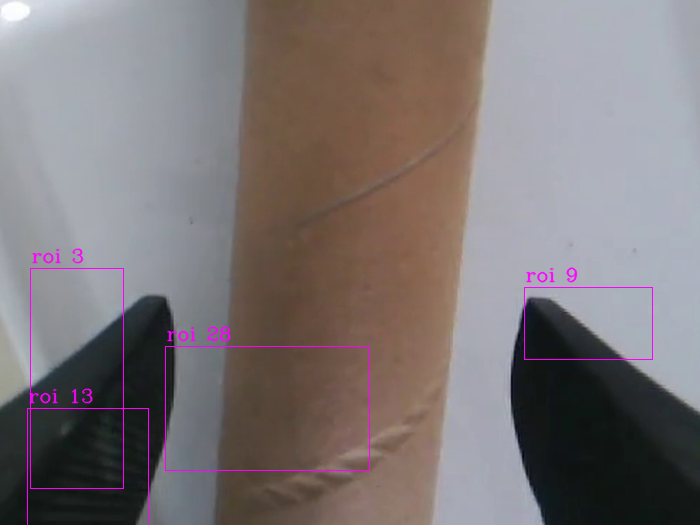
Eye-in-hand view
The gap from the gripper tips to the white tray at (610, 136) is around 4 in.
